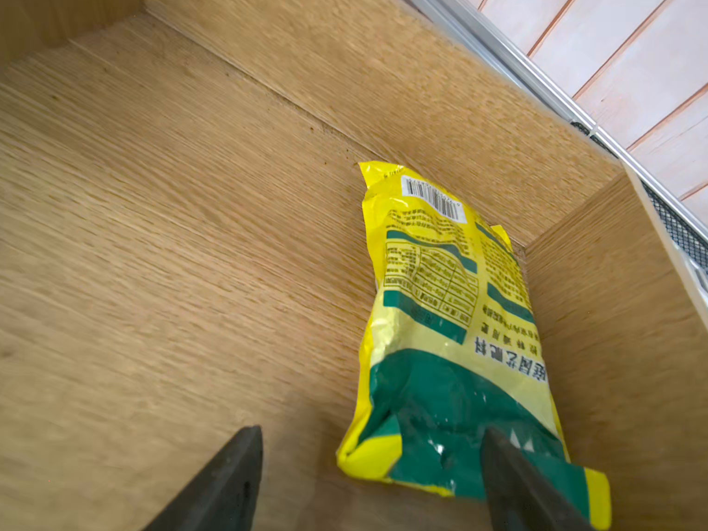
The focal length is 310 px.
Input: I want the depth gap: how far behind the spot at pixel (508, 317) is the spot at pixel (452, 81)? Measure in mm. Just the number.
Output: 42
Input: I want the depth gap: how far behind the spot at pixel (340, 421) is the spot at pixel (335, 132)? Measure in mm. Just the number.
Output: 87
Input: I want the depth gap: how far behind the spot at pixel (425, 206) is the spot at pixel (429, 164)? Measure in mm. Just the number.
Output: 72
Input: Camera distance of the spot at pixel (156, 22)? Measure in mm. Just the number.
Output: 183
Input: Not the pixel distance, the real one: how far is the spot at pixel (508, 317) from the spot at pixel (156, 22)? Measure in mm. Just the number.
Output: 238
Input: how far between the spot at pixel (429, 164) and the spot at pixel (452, 81)
Measure in mm. Just the number.
Output: 48
Input: need distance the spot at pixel (340, 421) to the spot at pixel (425, 206)
Measure in mm. Just the number.
Output: 90
